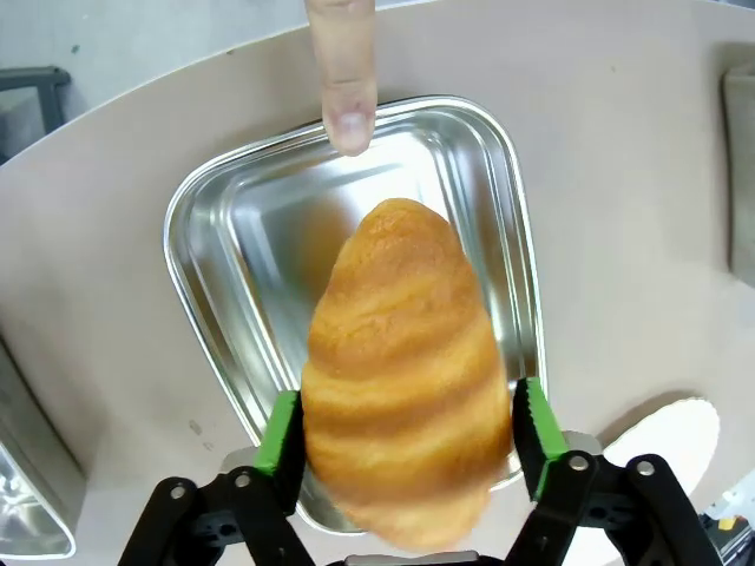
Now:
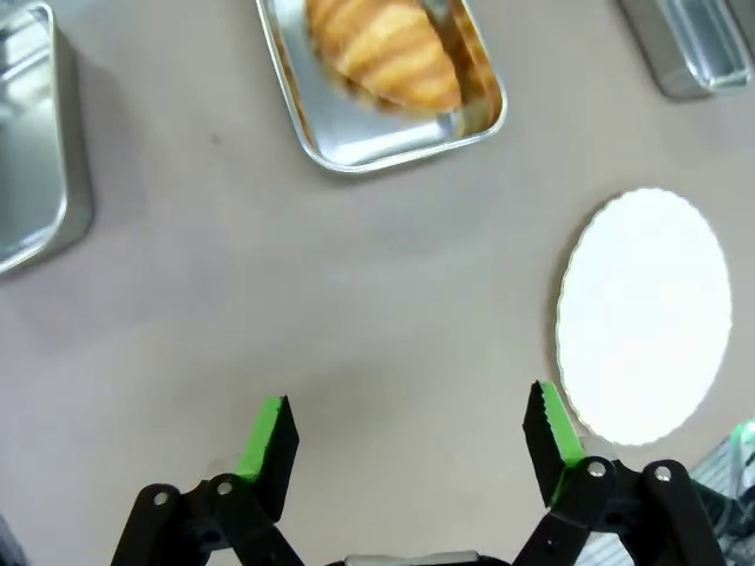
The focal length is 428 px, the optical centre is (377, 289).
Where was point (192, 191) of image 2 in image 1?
[183, 468]
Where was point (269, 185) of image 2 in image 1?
hidden
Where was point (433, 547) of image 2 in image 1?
out of view
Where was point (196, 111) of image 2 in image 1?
[161, 392]
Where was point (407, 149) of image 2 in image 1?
hidden
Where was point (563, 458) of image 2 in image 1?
on the gripper
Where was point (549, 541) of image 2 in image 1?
on the gripper
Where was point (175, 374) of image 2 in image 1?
out of view
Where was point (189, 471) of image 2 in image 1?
out of view
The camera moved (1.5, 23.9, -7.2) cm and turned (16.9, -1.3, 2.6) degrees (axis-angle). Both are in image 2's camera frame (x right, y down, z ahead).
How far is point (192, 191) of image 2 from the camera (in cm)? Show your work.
In image 1: (183, 468)
Lens distortion: too large to triangulate
Depth ~ 25.9 cm
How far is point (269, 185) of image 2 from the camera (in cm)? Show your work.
In image 1: hidden, so can't triangulate
Depth ~ 26.7 cm
